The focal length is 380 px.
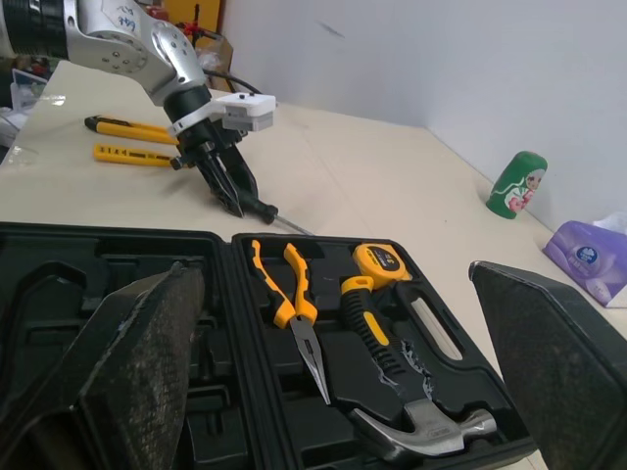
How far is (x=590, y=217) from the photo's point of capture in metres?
0.601

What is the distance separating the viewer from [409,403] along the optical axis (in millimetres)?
257

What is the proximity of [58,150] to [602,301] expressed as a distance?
69.2cm

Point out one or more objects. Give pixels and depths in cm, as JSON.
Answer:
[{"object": "yellow knife", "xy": [125, 127], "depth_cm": 49.2}]

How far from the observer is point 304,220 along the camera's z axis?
453 mm

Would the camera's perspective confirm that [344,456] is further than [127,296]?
Yes

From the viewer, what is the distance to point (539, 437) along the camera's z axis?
7.2 cm

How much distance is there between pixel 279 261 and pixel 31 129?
0.346 m

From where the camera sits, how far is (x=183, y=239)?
0.327 metres

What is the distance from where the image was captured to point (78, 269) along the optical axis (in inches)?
10.93

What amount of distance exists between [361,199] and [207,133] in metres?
0.240

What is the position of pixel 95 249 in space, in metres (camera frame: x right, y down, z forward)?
(-0.170, 0.012, 0.298)

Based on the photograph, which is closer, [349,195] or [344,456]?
[344,456]

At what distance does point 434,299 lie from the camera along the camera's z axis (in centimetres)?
35.8

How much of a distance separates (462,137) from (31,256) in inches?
31.51

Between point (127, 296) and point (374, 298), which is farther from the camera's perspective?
point (374, 298)

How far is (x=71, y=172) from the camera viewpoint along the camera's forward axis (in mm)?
400

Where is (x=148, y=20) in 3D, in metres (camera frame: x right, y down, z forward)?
(-0.155, -0.200, 0.358)
